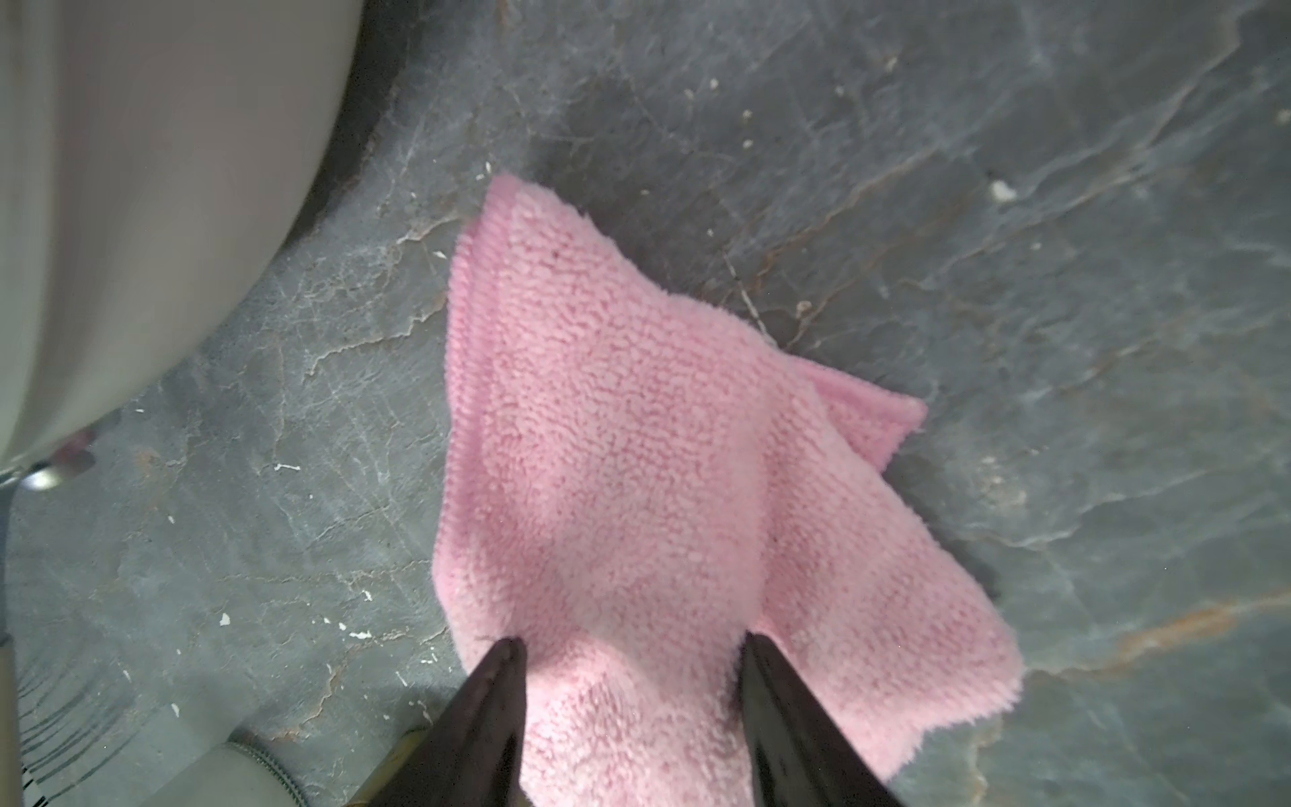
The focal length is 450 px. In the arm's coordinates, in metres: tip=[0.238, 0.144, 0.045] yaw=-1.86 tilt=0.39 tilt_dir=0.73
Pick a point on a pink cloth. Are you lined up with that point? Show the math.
Pink cloth: at (614, 432)
Where the gripper would land: (636, 659)
Gap right in the picture: about -0.010 m
Gap up in the picture: about 0.042 m
Picture right, in the arm's axes = (cos(yaw), sin(yaw)) = (cos(-1.86), sin(-1.86)) = (-0.285, -0.958)
Picture up, in the arm's axes = (-sin(yaw), cos(yaw)) = (0.958, -0.285)
Move = gap right * picture right + gap up * picture up = -0.010 * (-0.285, -0.958) + 0.042 * (0.958, -0.285) = (0.043, -0.002) m
Goal = tip + move = (0.238, 0.144) + (0.043, -0.002) = (0.281, 0.142) m
Distance to move = sqrt(0.043^2 + (-0.002)^2) = 0.043 m
Lined up (within 0.02 m)? 0.043 >= 0.02, so no
